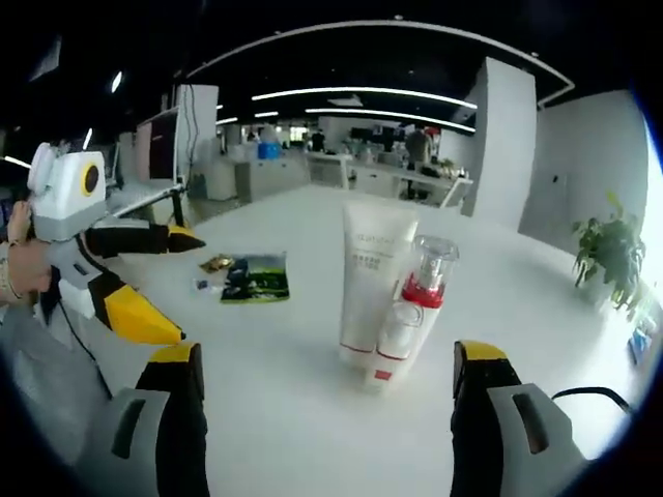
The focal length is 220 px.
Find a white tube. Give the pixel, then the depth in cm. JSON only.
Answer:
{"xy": [371, 280], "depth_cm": 18.7}

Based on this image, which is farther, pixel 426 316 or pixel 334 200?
pixel 334 200

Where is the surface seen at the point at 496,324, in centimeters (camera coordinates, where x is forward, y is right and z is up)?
(28.8, 30.0, -13.4)

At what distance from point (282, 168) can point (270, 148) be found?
566 mm

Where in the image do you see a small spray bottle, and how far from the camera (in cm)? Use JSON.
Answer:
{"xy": [394, 347], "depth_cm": 15.9}

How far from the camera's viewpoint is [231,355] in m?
0.23

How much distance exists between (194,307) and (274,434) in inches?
9.38

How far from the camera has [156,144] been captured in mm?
494

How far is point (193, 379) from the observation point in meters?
0.07

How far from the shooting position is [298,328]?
0.955 ft

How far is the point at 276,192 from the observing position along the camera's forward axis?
272.3 cm

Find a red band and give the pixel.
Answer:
(426, 288)

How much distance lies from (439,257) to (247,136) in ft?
16.38

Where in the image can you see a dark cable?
[586, 389]

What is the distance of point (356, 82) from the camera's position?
3.51 meters

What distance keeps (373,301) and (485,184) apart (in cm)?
270.6

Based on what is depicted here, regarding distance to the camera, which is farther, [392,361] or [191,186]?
[191,186]

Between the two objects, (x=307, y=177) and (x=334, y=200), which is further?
(x=307, y=177)

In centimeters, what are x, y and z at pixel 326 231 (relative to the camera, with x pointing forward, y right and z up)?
(61.2, -0.2, 5.0)

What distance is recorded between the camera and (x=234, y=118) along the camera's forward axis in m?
4.07

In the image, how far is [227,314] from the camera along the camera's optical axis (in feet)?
0.99
